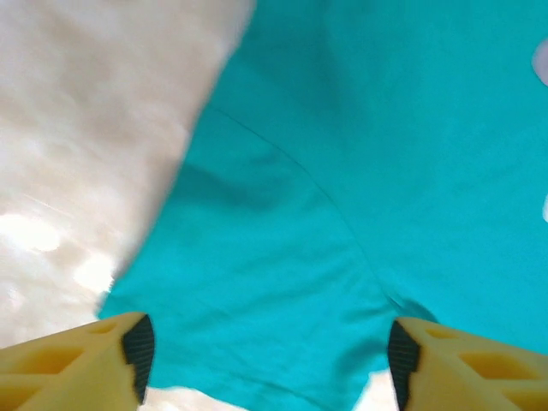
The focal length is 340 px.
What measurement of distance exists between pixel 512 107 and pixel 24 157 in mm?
255

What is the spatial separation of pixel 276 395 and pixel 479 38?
231mm

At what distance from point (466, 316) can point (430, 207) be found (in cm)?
8.8

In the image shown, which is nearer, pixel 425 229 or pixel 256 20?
pixel 256 20

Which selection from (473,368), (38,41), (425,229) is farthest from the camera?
(425,229)

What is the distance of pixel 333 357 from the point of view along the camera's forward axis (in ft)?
0.663

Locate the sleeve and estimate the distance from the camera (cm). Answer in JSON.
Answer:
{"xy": [258, 291], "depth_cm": 17.9}

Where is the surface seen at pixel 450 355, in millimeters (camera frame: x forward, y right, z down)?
(69, 38, 30)

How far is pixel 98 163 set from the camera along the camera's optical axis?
146 mm

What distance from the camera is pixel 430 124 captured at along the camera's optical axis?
7.28 inches

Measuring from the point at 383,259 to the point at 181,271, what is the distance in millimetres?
114

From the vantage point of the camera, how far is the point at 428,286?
0.691ft

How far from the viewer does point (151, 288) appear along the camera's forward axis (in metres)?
0.163

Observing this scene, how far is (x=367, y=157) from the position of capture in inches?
7.06

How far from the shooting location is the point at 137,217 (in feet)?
0.510

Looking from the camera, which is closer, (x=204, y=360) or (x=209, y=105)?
(x=209, y=105)

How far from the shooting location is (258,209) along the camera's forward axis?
0.169 meters

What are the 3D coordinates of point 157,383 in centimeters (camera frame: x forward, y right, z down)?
(17.6, -5.8, 9.2)
